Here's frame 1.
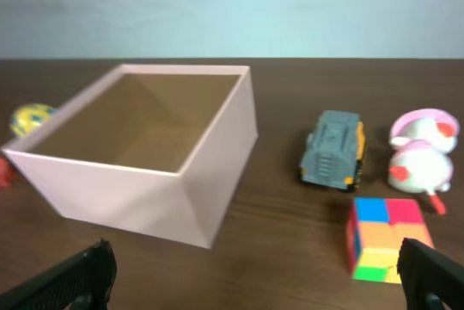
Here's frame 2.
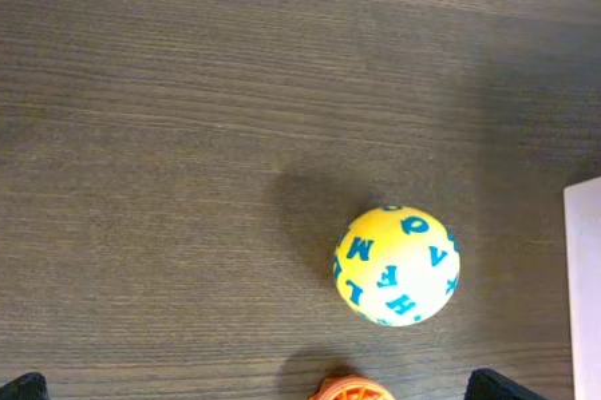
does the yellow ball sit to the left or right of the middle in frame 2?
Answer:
right
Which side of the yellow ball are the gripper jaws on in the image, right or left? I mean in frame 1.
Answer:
right
